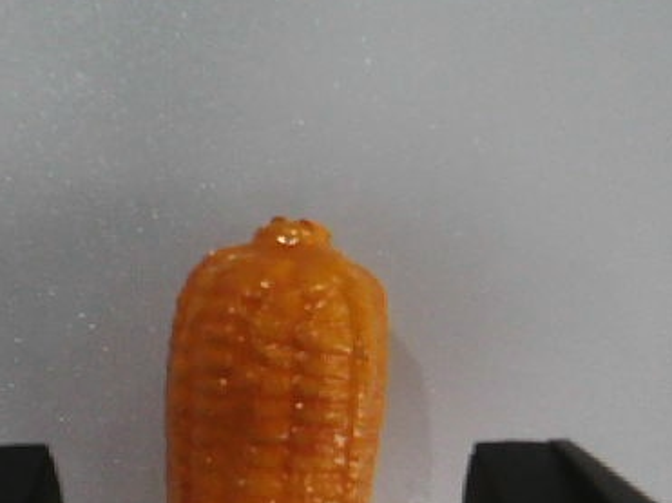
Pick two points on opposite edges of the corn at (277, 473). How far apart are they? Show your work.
Physical span ≈ 3.9 cm
Opposite edges: (169, 470), (372, 477)
Apparent span = √((372 - 169)² + (477 - 470)²) = 203 px
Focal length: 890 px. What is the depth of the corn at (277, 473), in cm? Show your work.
Depth = focal length · physical span / apparent span = 890 · 3.9 / 203 = 17.1 cm
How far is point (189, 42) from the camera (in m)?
0.22
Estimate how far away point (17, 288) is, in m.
0.22
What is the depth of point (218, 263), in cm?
17.6
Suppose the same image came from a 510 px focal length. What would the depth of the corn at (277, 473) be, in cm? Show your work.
Depth = focal length · physical span / apparent span = 510 · 3.9 / 203 = 9.8 cm
